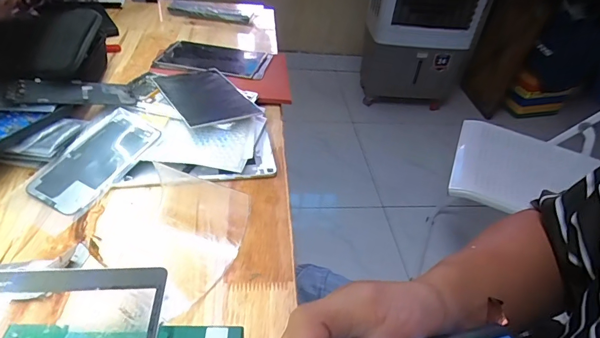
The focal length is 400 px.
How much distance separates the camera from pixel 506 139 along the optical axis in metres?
1.10

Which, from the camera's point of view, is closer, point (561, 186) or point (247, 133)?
point (247, 133)

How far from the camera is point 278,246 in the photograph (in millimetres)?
437

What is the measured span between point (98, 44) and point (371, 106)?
4.805ft

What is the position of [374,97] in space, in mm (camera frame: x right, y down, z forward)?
(368, -351, 1958)

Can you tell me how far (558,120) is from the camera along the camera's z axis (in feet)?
6.07

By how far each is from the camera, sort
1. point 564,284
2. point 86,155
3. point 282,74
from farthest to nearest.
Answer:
point 282,74
point 86,155
point 564,284

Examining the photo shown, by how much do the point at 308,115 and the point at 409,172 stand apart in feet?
1.77

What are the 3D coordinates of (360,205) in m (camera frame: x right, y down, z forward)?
(0.226, 0.136, 1.481)

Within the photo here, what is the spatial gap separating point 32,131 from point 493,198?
102.6cm

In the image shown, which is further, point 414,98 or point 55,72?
point 414,98

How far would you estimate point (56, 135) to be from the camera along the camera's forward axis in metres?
0.50

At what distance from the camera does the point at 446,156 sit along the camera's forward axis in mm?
1608

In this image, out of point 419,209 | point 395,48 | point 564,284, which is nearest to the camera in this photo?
point 564,284

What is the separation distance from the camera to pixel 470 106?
1667 mm

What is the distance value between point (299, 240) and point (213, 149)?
90.9 cm

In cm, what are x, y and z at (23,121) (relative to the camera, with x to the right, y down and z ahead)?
(-34.5, -5.9, 49.6)

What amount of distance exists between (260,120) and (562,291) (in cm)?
42.5

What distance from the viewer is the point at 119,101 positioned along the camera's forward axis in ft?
1.84

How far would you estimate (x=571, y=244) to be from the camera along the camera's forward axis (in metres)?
0.30

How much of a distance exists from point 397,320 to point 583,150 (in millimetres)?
1156

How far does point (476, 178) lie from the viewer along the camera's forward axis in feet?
3.49

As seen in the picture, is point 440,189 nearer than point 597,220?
No
